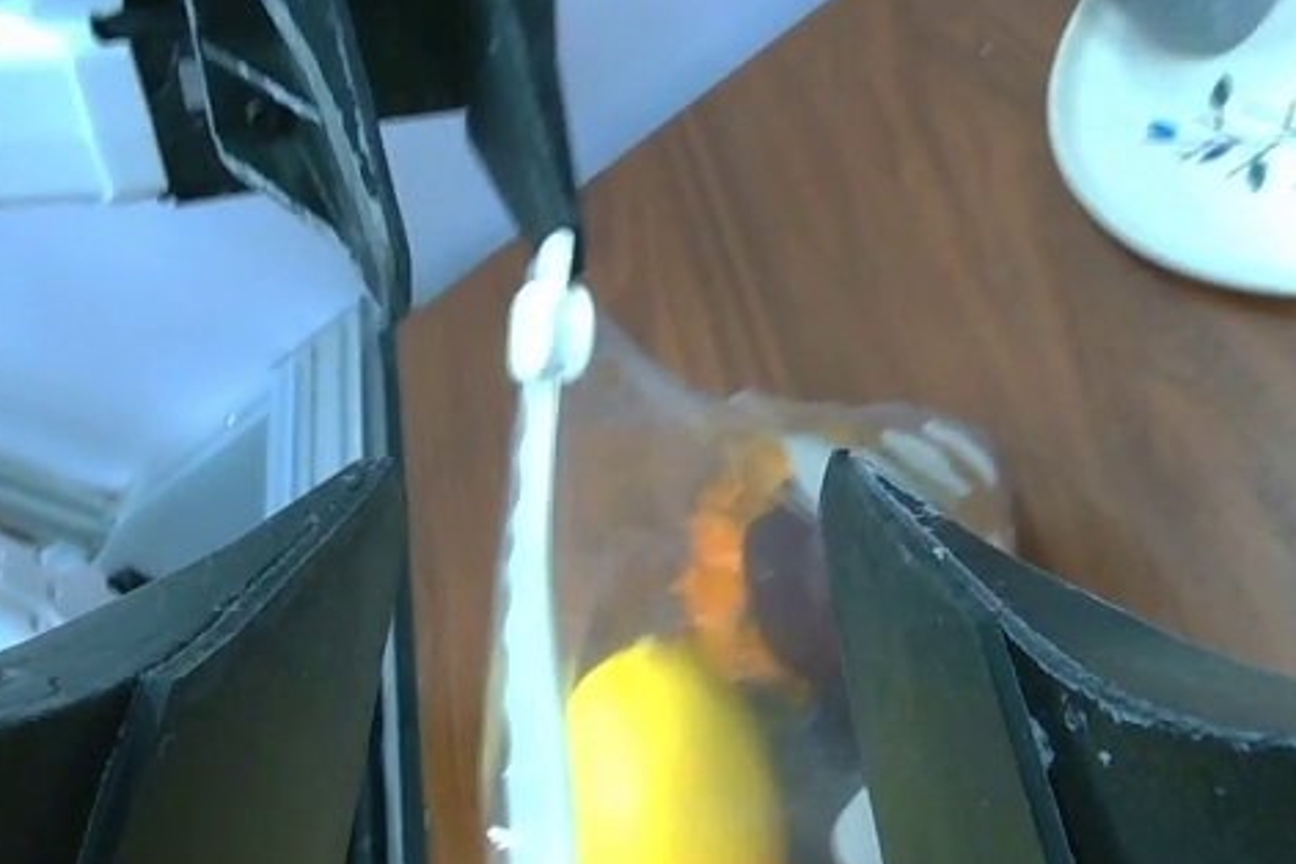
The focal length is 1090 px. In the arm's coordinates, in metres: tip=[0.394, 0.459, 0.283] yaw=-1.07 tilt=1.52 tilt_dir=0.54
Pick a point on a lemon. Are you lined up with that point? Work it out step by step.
Lemon: at (667, 807)
Where the gripper would land, going straight down: (1154, 816)
Offset right in the picture ≈ -0.074 m
Offset up in the picture ≈ -0.013 m
Picture right, in the arm's axes = (cos(yaw), sin(yaw)) = (cos(-1.07), sin(-1.07)) = (0.480, -0.877)
Picture up, in the arm's axes = (-sin(yaw), cos(yaw)) = (0.877, 0.480)
Move = offset right * picture right + offset up * picture up = -0.074 * (0.480, -0.877) + (-0.013) * (0.877, 0.480) = (-0.047, 0.059) m
Goal = tip + move = (0.394, 0.459) + (-0.047, 0.059) = (0.347, 0.518) m
Distance to move = sqrt((-0.047)^2 + 0.059^2) = 0.075 m
Lined up (within 0.02 m)? 0.075 >= 0.02, so no
